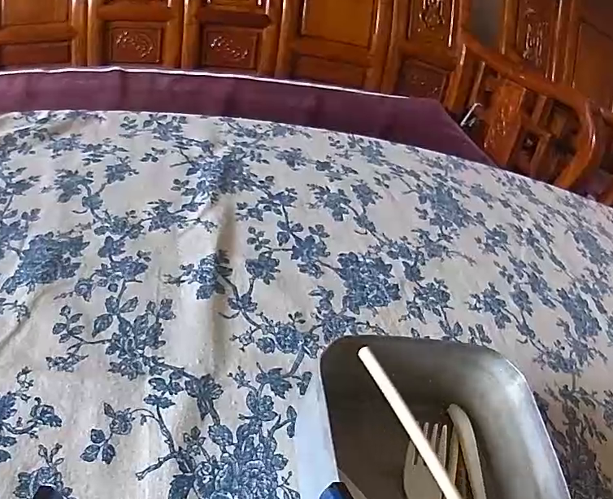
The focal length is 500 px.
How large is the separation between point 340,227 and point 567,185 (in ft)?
1.97

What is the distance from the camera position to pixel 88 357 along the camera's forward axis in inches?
9.98

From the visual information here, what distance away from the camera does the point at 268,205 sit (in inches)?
16.79

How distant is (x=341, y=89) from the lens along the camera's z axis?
44.91 inches

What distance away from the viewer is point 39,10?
38.50 inches

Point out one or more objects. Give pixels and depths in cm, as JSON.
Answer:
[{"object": "tray", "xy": [512, 392], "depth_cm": 25.2}, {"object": "tablecloth", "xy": [114, 303], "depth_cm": 29.3}]

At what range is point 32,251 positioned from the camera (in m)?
0.31

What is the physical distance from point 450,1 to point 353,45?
308 millimetres

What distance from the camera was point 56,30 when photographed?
39.67 inches

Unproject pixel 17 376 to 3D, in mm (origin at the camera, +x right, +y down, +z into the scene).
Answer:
(-153, 63, 228)

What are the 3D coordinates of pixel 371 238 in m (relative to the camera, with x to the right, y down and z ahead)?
(0.055, -0.011, 0.424)

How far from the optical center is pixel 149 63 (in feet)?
3.60

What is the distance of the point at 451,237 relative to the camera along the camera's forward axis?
18.28 inches

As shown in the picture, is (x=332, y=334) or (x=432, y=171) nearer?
(x=332, y=334)

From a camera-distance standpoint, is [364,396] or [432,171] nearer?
[364,396]

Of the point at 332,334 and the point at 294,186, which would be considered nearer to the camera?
the point at 332,334

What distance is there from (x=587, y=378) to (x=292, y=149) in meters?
0.36

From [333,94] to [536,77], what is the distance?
1.469 feet
